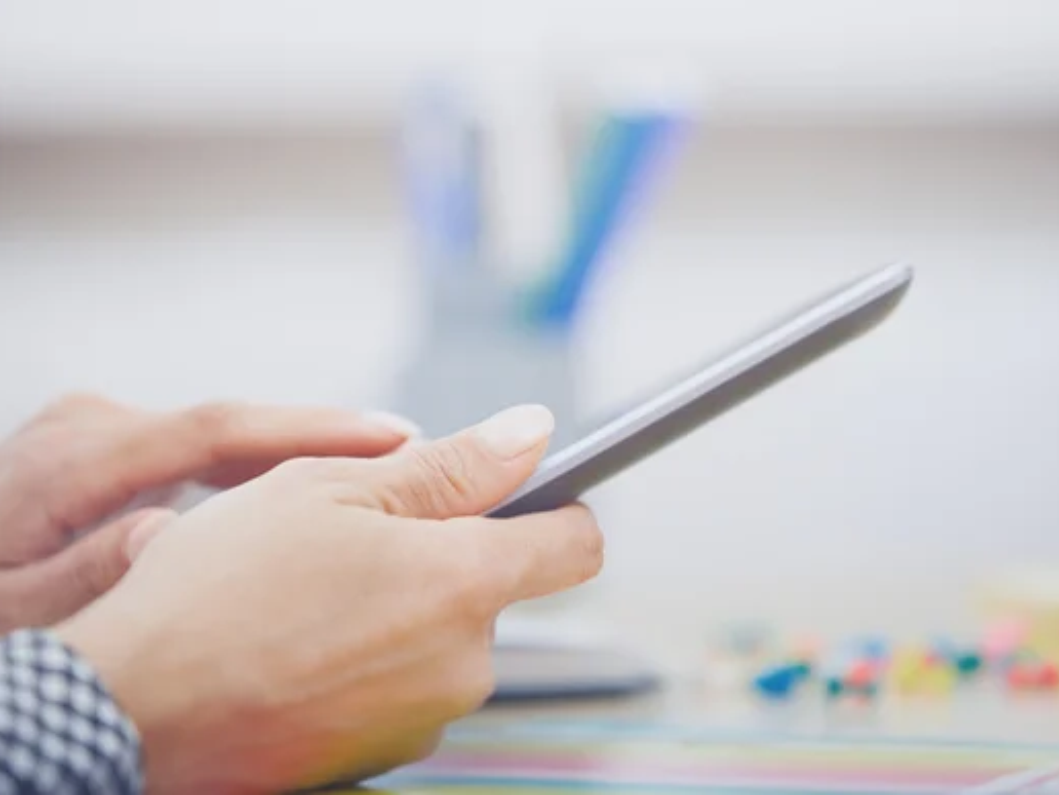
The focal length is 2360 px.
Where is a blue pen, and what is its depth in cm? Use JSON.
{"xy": [606, 204], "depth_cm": 96.4}
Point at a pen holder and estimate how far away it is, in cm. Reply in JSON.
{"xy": [485, 366], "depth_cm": 99.5}
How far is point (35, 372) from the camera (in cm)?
125.7
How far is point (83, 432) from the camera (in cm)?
70.5
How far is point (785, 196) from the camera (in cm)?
122.3
